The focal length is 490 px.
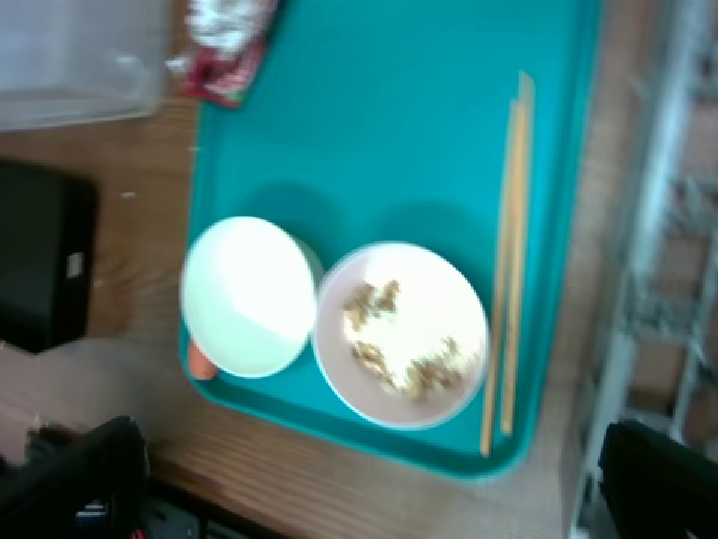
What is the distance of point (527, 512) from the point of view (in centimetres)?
33.2

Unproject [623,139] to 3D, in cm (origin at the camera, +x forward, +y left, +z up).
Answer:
(29.5, -16.5, 8.1)

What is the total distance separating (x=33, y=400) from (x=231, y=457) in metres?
0.28

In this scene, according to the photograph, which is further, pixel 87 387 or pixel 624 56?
pixel 87 387

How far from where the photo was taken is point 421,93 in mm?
347

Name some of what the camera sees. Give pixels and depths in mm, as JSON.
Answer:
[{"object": "chopsticks", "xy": [512, 256], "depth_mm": 324}]

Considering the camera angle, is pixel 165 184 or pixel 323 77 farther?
pixel 165 184

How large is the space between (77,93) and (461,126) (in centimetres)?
30.6

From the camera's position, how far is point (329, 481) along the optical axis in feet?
1.30

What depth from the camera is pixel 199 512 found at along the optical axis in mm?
433

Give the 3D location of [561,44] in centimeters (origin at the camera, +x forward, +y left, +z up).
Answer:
(30.7, -13.1, 14.6)

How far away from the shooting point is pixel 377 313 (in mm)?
342

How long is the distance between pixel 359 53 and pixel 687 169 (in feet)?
0.78

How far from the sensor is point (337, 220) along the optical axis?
1.248 feet

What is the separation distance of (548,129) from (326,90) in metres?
0.17

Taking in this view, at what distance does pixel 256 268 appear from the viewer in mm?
401

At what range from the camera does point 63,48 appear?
1.176 feet

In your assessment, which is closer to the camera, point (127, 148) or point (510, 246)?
point (510, 246)
